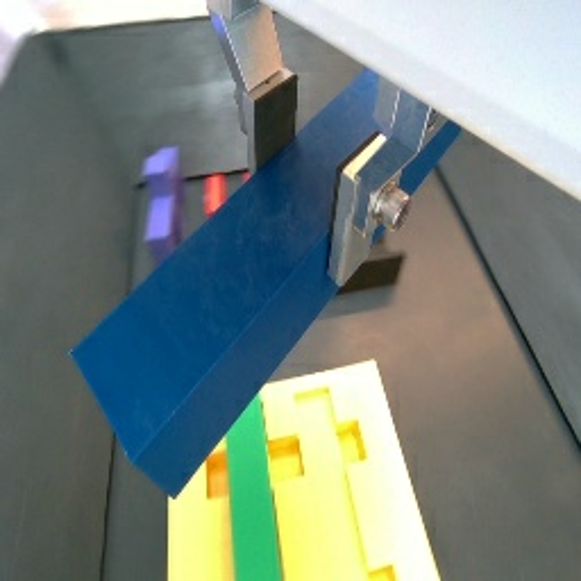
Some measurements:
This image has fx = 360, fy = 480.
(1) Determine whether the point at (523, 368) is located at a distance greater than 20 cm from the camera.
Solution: yes
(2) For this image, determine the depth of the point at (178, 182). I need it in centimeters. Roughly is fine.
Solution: 58
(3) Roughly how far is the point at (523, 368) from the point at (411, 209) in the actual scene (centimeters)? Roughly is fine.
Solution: 25
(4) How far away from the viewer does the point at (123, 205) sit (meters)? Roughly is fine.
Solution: 0.57
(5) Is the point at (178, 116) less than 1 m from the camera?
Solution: yes
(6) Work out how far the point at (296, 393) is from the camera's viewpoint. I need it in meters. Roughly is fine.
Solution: 0.38
